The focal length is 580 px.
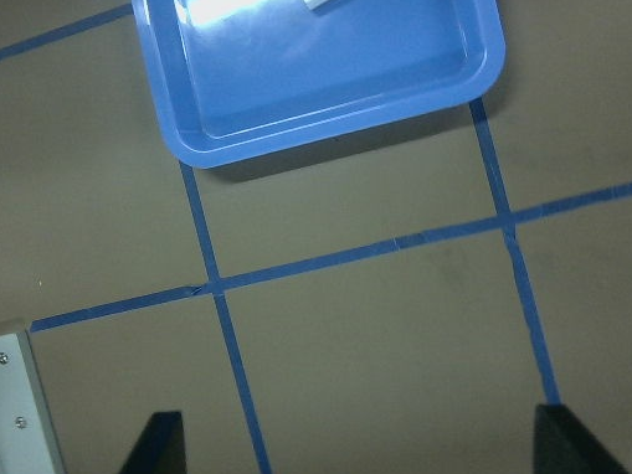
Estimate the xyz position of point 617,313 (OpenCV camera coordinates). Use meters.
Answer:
(0.221, 0.056, 0.427)

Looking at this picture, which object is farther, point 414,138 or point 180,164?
point 180,164

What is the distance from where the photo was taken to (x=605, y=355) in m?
0.431

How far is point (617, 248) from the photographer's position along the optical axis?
1.386ft

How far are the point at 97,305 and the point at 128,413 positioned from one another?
0.324 feet

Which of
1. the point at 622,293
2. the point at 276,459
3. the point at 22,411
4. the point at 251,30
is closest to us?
the point at 622,293

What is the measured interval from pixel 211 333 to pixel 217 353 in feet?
0.058

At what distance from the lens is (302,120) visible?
448 millimetres

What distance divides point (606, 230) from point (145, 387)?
394 mm

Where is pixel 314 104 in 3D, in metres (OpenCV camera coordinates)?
(-0.001, -0.105, 0.455)

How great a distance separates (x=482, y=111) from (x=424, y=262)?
0.404 feet

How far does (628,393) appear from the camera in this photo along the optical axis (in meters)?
0.431

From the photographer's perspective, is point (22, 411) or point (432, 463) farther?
point (22, 411)

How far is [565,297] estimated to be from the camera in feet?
1.420

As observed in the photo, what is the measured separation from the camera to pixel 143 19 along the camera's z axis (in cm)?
44.7

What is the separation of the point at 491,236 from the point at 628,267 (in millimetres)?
99

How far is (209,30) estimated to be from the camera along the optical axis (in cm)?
46.6

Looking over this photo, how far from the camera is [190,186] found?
18.98 inches

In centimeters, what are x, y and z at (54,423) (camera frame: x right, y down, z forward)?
(-23.7, 16.9, 52.8)

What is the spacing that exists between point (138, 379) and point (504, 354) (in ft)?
1.007

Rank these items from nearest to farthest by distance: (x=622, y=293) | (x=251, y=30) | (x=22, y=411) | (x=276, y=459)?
(x=622, y=293), (x=251, y=30), (x=276, y=459), (x=22, y=411)

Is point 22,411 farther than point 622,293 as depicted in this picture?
Yes

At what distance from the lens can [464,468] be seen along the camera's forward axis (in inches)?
18.13
